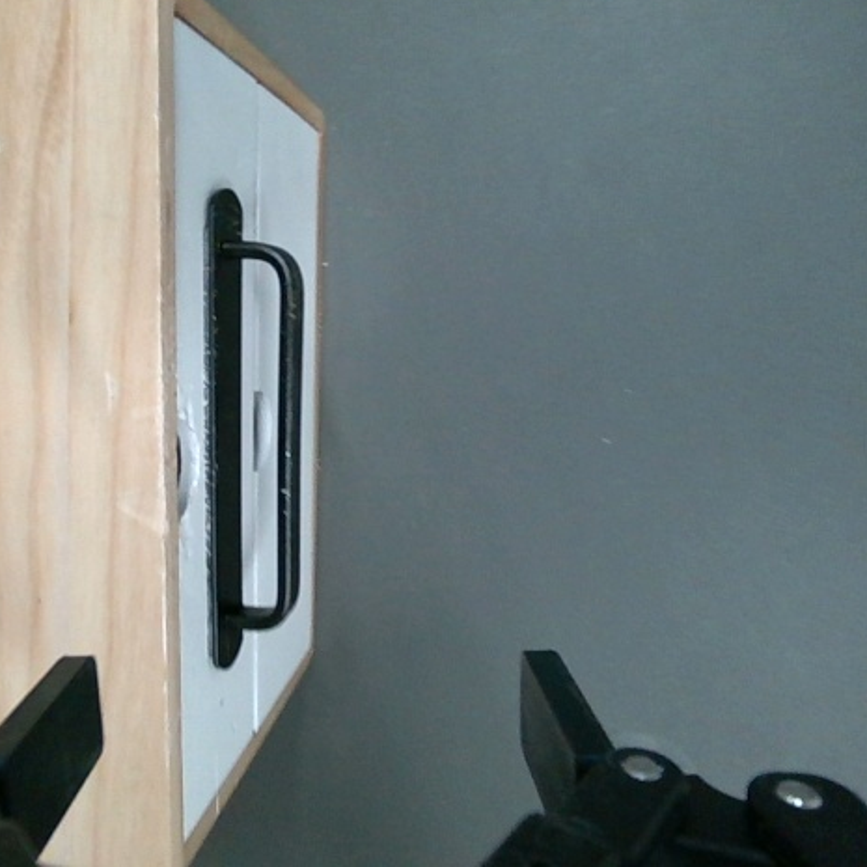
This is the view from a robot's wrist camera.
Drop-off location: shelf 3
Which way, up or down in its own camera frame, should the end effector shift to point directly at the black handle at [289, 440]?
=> Up
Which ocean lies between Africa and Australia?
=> The Indian Ocean
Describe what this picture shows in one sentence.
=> A light wooden box-like object with a white panel and a black handle is on the left against a plain grey surface, with black gripper fingers at the bottom of the view.
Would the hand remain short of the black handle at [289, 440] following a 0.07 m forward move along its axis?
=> Yes
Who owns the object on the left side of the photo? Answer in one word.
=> Unknown
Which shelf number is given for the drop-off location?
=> Shelf 3
